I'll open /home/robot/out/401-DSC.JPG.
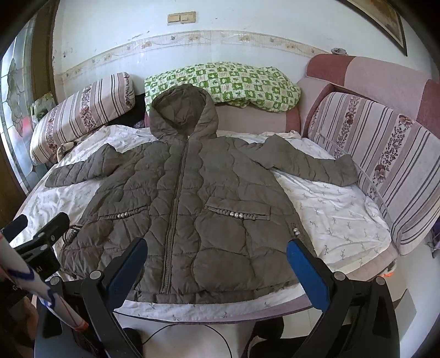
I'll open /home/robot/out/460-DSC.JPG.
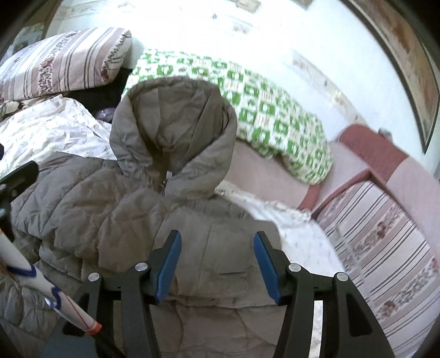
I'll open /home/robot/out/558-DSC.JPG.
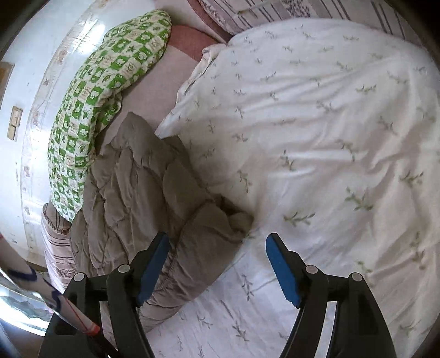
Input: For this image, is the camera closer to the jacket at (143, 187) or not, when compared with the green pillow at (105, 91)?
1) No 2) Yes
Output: 2) Yes
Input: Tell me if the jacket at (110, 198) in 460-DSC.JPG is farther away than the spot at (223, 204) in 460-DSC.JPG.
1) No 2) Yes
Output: 1) No
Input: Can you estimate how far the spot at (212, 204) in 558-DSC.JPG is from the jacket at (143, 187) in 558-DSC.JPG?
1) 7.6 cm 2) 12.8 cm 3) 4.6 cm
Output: 1) 7.6 cm
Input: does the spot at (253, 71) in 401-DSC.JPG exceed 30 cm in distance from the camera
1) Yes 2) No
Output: 1) Yes
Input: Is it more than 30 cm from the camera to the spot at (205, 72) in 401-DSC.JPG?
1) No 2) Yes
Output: 2) Yes
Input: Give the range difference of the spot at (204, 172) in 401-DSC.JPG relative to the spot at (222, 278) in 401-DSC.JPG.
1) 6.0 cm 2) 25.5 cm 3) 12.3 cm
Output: 2) 25.5 cm
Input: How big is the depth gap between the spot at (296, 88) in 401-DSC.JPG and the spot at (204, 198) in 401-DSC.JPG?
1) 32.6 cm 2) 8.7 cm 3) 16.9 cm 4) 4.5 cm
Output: 1) 32.6 cm
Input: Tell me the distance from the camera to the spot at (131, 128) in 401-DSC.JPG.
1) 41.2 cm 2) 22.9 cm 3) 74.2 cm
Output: 3) 74.2 cm
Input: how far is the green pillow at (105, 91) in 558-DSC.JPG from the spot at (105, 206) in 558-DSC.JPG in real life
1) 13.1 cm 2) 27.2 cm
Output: 2) 27.2 cm
